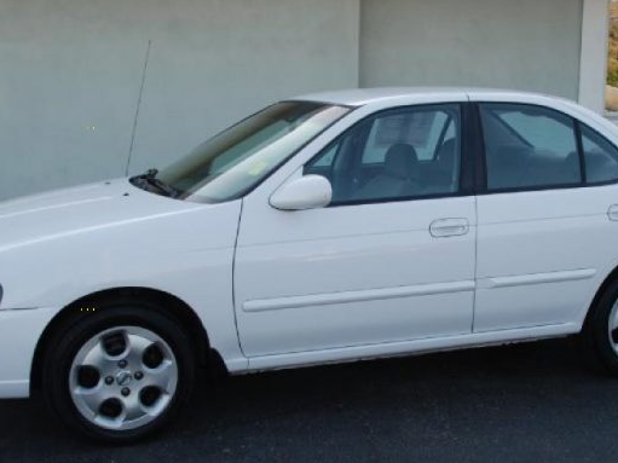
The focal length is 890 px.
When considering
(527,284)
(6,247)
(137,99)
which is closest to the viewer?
(6,247)

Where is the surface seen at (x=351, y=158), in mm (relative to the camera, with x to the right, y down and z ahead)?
(215, -367, 4489)

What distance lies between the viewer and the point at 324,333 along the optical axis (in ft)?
14.3

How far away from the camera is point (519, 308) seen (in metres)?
4.70

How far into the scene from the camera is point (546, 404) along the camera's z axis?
15.5ft

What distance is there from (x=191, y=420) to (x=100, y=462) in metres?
0.61

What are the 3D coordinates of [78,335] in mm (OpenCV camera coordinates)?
(-1030, 464, 3958)

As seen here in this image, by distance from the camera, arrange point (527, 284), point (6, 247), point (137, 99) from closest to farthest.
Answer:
point (6, 247) < point (527, 284) < point (137, 99)

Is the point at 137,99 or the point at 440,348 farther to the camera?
the point at 137,99

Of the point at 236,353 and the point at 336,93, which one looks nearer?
the point at 236,353

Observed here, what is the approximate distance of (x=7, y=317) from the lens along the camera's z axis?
3851 mm

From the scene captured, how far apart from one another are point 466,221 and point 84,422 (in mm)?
2107

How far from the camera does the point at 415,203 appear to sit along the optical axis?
14.7ft

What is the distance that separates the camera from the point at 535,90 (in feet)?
30.7

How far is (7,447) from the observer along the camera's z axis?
13.7 ft

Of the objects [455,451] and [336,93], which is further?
[336,93]

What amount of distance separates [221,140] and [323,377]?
4.93ft

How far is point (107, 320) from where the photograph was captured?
13.1 feet

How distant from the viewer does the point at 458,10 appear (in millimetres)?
9263

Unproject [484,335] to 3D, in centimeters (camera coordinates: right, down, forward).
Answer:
(93, 55, 467)

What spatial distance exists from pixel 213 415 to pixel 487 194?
1.84m

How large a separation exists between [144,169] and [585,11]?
15.9 feet

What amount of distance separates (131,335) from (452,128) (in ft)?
6.55
